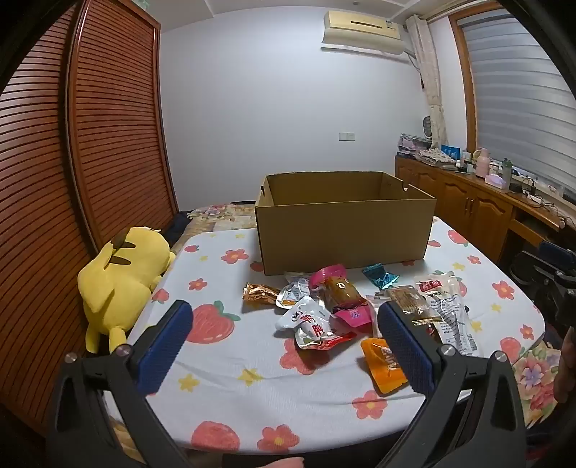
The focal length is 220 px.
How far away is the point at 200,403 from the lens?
6.68 inches

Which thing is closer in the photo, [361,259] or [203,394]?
[203,394]

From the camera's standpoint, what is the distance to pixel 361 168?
2.207m

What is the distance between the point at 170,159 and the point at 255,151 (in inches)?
35.94

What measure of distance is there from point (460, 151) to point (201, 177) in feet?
8.568

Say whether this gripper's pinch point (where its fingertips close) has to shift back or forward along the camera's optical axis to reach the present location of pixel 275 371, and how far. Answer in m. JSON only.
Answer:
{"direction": "forward", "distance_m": 0.079}

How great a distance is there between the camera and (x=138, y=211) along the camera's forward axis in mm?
847

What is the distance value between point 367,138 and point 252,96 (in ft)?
4.078

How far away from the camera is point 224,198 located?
2250 millimetres

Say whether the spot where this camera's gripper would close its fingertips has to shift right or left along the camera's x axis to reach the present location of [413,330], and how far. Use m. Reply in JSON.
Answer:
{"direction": "right", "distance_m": 0.054}

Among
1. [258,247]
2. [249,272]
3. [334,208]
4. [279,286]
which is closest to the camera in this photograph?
[334,208]

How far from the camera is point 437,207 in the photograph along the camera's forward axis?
158.2 centimetres

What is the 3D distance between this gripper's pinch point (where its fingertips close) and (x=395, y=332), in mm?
67

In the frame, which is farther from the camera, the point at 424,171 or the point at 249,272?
the point at 424,171

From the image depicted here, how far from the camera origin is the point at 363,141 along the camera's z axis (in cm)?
207.0

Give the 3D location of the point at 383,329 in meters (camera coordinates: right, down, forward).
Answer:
(0.050, 0.047, 0.099)

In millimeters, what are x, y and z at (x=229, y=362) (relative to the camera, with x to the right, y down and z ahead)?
(-66, 143, 221)

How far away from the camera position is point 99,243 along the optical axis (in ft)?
1.857

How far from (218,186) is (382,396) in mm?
2282

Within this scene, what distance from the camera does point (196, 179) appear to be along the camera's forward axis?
6.970ft

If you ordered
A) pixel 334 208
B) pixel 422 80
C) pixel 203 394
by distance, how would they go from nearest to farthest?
pixel 203 394 < pixel 334 208 < pixel 422 80

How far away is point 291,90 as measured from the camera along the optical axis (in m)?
1.792

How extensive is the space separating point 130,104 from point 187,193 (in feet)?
5.007

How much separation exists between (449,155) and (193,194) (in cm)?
262.5

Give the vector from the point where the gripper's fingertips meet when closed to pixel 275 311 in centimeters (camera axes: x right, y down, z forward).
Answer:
(-1.4, 6.7, 16.5)

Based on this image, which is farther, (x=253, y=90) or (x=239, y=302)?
(x=253, y=90)

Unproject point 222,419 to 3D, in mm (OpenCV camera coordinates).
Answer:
(-62, 175, 155)
